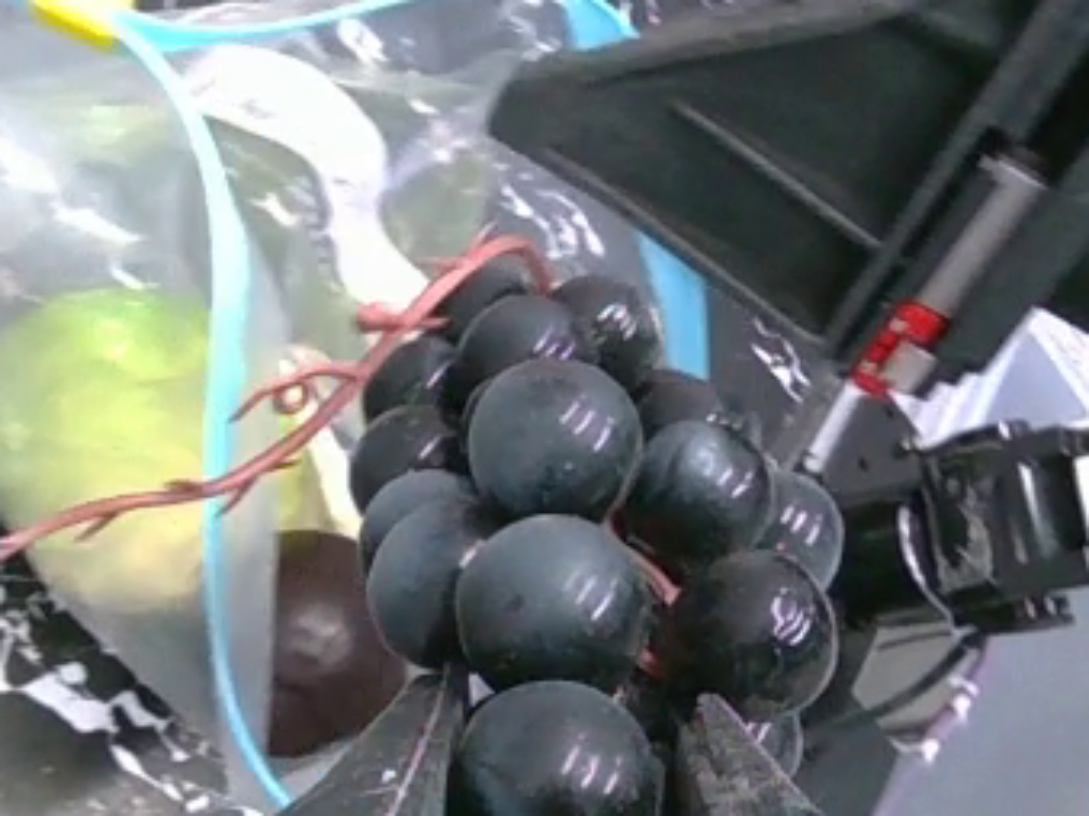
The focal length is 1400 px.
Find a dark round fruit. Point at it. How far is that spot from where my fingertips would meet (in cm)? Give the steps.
Where the fingertips would meet: at (570, 703), depth ≈ 14.9 cm
Dark round fruit: at (550, 448), depth ≈ 14.7 cm
Forward = object depth - fingertip depth = 14.7 - 14.9 = -0.2 cm
Right of the fingertips ≈ -0.2 cm
Down from the fingertips ≈ -2.7 cm
Distance = √(forward² + right² + down²) = √((-0.2)² + (-0.2)² + (-2.7)²) = 2.7 cm
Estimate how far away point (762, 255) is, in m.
0.264
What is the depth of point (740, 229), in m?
0.263
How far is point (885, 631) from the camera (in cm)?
66.8
